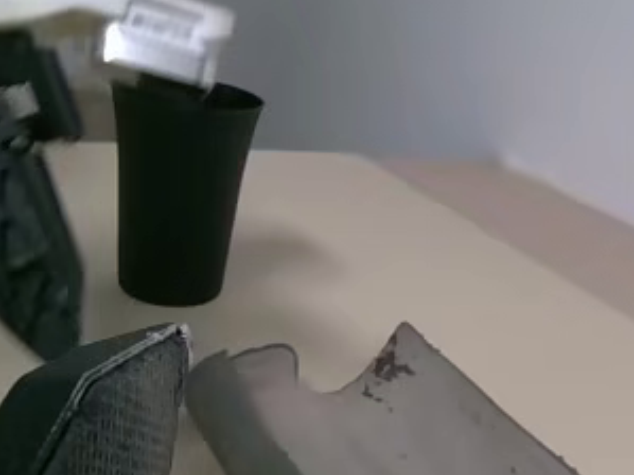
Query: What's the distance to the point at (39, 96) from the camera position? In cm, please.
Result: 27.8 centimetres or so.
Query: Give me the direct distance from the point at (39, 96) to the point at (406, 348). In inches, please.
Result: About 8.1 inches, straight-line.
